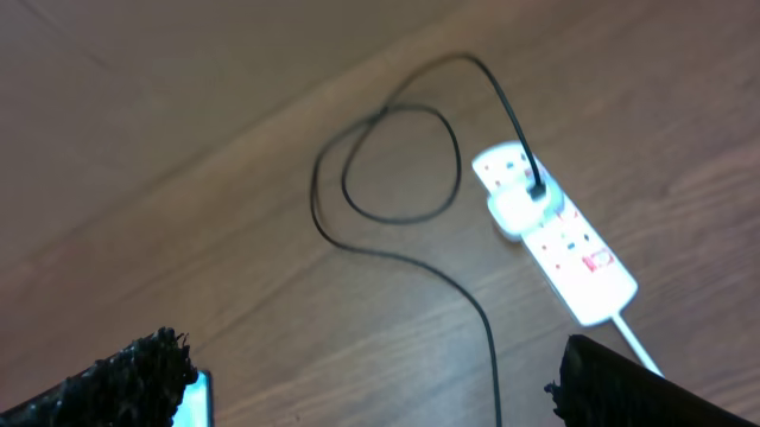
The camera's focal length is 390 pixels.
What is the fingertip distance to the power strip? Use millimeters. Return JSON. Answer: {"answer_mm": 339}
